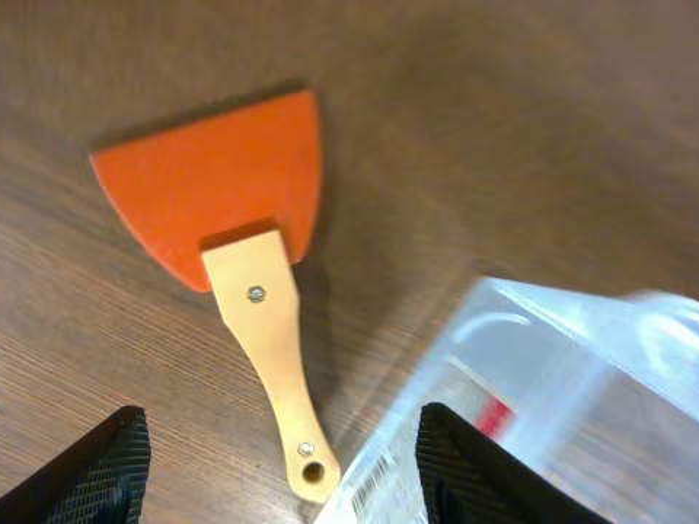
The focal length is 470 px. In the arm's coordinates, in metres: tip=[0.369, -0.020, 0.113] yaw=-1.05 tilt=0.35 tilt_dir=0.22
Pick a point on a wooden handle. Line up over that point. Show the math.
Wooden handle: pixel (248, 264)
Where the gripper would land: (257, 311)
Offset right in the image ~ -0.005 m
Offset up in the image ~ 0.020 m
Image right, in the arm's axes = (cos(yaw), sin(yaw)) = (cos(-1.05), sin(-1.05)) = (0.498, -0.867)
Image up, in the arm's axes = (-sin(yaw), cos(yaw)) = (0.867, 0.498)
Move = offset right * image right + offset up * image up = -0.005 * (0.498, -0.867) + 0.020 * (0.867, 0.498) = (0.015, 0.014) m
Goal = tip + move = (0.369, -0.020) + (0.015, 0.014) = (0.384, -0.006) m
Length of the move = sqrt(0.015**2 + 0.014**2) = 0.021 m
Already lined up (within 0.02 m)? 0.021 >= 0.02, so no
